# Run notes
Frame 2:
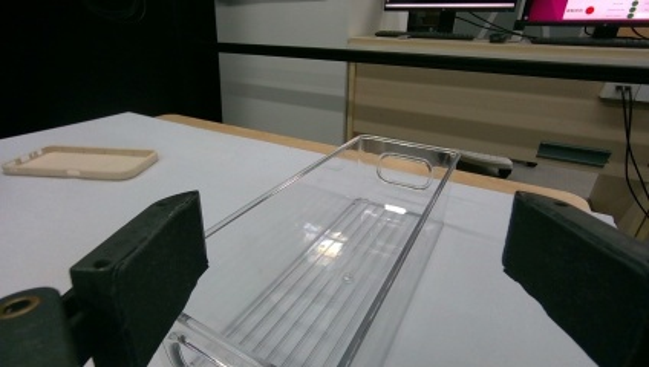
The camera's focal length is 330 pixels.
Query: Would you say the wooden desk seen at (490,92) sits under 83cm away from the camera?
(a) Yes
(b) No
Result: b
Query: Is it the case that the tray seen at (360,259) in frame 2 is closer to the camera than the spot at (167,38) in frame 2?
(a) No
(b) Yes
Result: b
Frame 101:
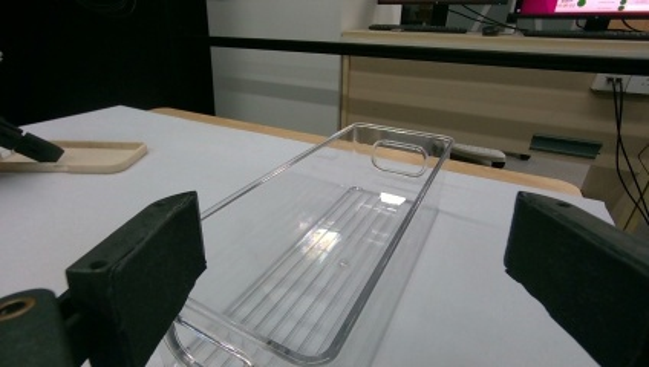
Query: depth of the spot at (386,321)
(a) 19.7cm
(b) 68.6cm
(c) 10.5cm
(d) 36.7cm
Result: a
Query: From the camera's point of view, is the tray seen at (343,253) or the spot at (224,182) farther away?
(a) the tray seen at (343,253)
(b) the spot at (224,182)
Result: b
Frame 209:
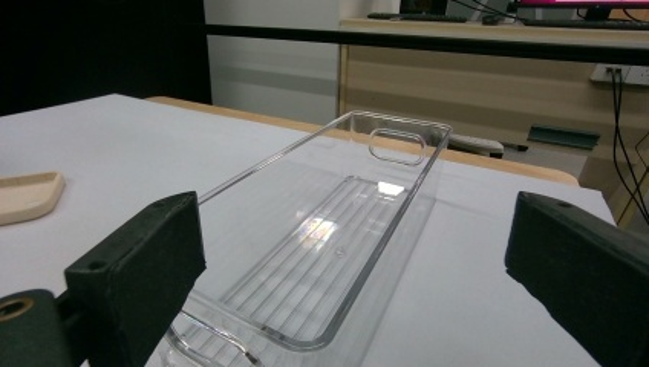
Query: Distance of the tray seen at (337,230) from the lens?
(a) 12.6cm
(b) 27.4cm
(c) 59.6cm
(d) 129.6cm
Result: b
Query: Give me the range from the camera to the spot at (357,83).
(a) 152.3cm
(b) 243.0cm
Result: a
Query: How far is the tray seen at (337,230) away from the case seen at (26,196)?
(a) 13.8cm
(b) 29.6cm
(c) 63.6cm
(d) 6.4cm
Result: b
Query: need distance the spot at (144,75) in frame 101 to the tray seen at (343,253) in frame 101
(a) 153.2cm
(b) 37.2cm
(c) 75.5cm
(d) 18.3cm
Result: a
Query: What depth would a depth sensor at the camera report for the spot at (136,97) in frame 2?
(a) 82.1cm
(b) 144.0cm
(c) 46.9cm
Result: b
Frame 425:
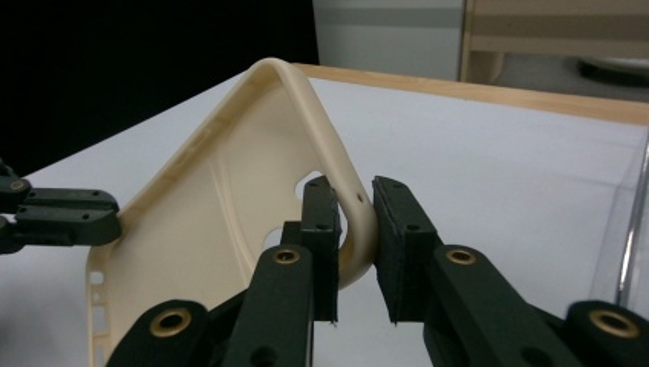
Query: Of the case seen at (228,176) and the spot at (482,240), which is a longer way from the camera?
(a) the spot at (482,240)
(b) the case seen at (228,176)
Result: a
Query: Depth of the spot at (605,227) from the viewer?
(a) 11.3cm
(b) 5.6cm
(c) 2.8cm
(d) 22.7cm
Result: d
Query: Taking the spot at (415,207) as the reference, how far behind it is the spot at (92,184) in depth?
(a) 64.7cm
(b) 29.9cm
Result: b
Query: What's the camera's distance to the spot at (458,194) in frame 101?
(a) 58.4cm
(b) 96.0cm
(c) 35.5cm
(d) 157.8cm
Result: c
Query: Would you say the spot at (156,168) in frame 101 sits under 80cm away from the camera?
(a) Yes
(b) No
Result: a
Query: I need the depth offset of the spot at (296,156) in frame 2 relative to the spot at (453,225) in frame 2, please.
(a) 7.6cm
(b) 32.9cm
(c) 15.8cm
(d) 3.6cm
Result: c
